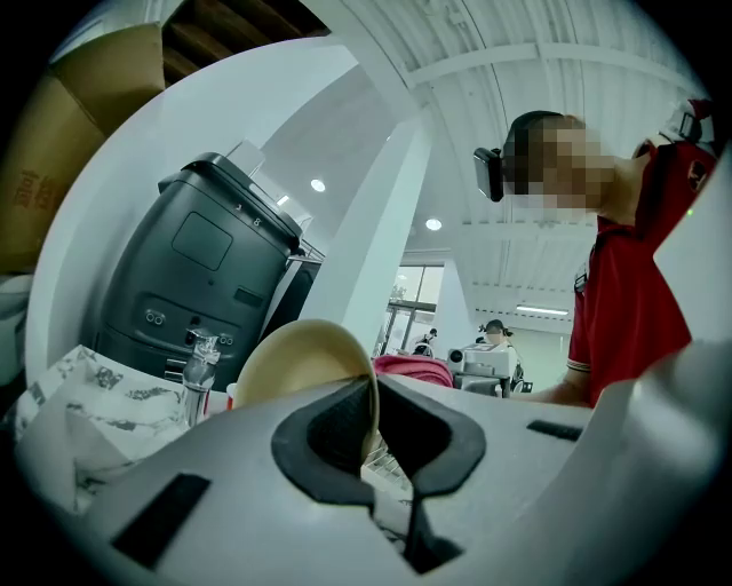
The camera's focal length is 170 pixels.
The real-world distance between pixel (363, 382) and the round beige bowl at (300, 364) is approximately 59 mm.
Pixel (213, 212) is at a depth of 381 mm.
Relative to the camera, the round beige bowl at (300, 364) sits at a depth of 125 mm.
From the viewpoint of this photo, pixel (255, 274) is 543 mm away.
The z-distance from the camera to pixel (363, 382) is 94 mm.
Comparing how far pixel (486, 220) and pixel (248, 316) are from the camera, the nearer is pixel (248, 316).
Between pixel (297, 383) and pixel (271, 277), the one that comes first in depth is pixel (297, 383).
